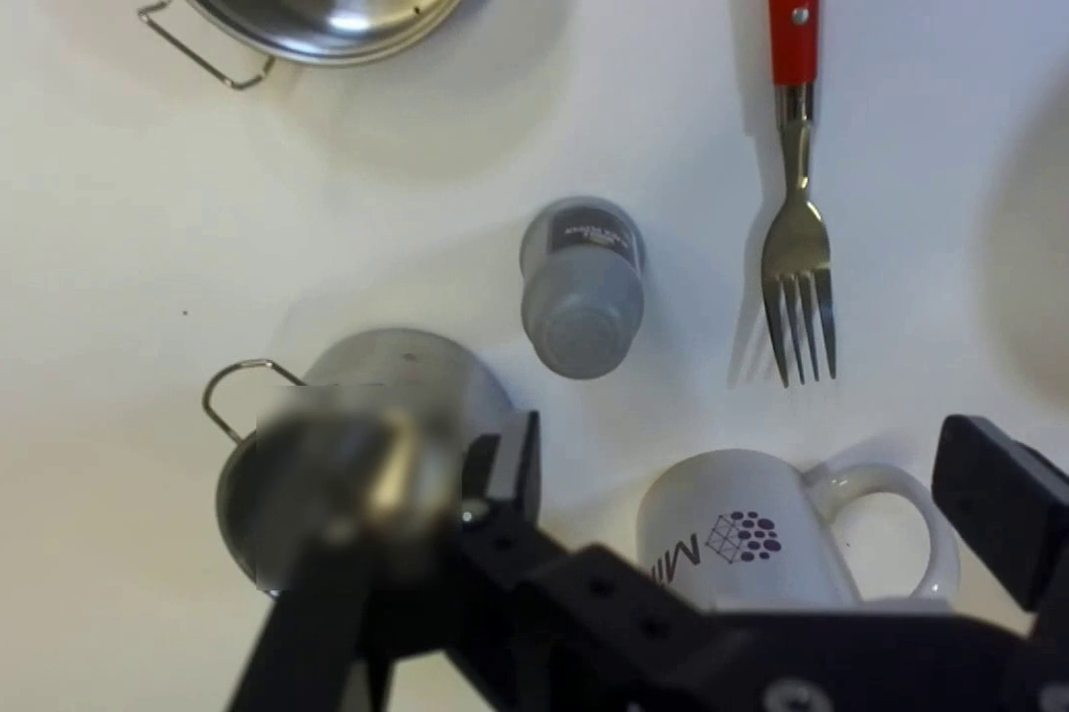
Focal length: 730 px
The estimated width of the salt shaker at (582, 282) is 3.4 cm.
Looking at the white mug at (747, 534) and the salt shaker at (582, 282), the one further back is the white mug.
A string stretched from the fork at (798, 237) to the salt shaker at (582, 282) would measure 9.1 cm.
